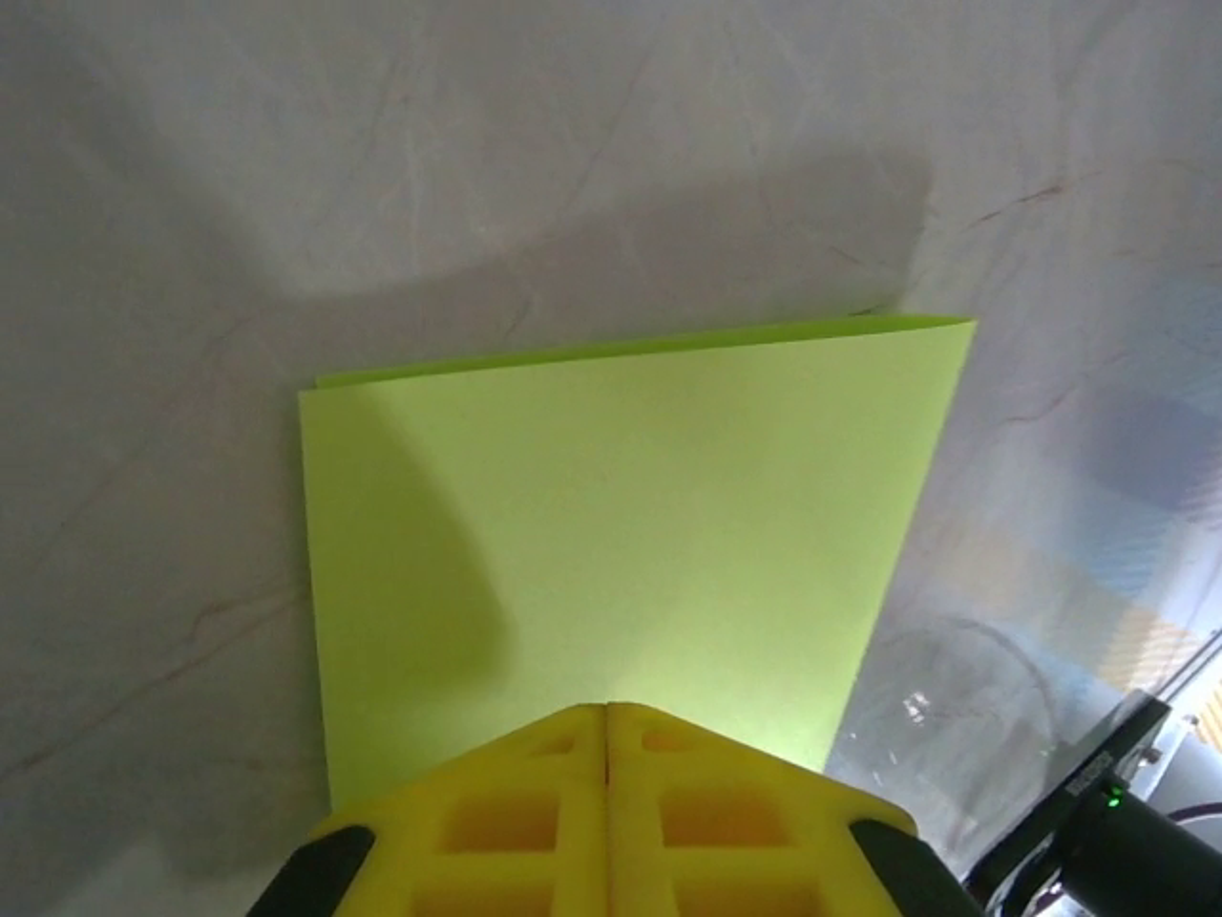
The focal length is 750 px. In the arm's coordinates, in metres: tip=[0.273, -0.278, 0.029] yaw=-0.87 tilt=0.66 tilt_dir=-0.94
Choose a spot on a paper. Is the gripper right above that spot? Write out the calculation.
Paper: at (659, 524)
Going straight down, the gripper lands at: (564, 702)
Error right in the picture ≈ 0.013 m
Error up in the picture ≈ 0.025 m
Picture right, in the arm's axes = (cos(yaw), sin(yaw)) = (cos(-0.87), sin(-0.87)) = (0.645, -0.764)
Picture up, in the arm's axes = (-sin(yaw), cos(yaw)) = (0.764, 0.645)
Move = error right · picture right + error up · picture up = 0.013 · (0.645, -0.764) + 0.025 · (0.764, 0.645) = (0.027, 0.006) m
Goal = tip + move = (0.273, -0.278) + (0.027, 0.006) = (0.300, -0.272) m
Length of the move = √(0.027² + 0.006²) = 0.028 m
Lined up (within 0.02 m)? 0.028 ≥ 0.02, so no
